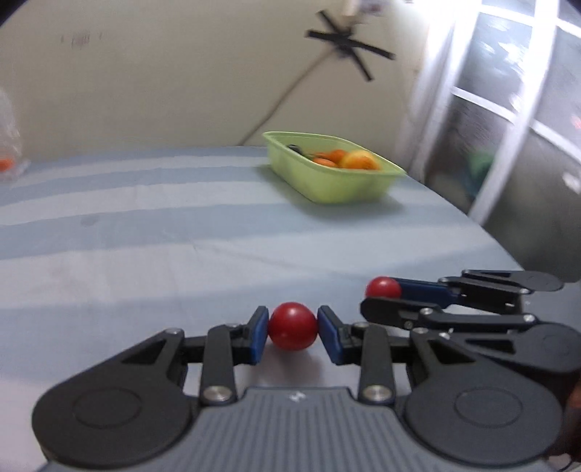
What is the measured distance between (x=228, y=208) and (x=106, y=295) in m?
0.155

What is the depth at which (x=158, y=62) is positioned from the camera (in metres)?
0.320

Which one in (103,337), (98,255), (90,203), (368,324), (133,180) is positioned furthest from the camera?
(133,180)

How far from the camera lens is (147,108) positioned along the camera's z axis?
0.363 meters

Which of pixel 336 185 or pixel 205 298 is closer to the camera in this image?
pixel 205 298

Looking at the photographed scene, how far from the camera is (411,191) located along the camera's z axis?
46.2 centimetres

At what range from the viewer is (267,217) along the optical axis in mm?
276

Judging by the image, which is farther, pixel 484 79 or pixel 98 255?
pixel 484 79

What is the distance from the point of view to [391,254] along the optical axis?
0.901 feet

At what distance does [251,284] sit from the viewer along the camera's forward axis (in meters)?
0.199

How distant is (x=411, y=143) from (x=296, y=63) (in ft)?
1.243

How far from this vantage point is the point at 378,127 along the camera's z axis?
61.1 centimetres

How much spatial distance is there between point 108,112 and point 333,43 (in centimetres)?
44.2

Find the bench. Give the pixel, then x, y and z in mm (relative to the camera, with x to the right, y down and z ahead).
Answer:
(145, 225), at (-142, -23, 223)

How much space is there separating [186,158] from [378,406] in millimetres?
424

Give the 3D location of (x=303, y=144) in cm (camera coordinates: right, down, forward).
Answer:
(0.9, -17.5, 42.5)

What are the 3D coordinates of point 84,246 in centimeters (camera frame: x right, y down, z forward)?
(-18.5, -0.3, 18.0)

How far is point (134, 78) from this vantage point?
1.043ft

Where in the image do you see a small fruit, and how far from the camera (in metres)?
(292, 326), 0.134 metres
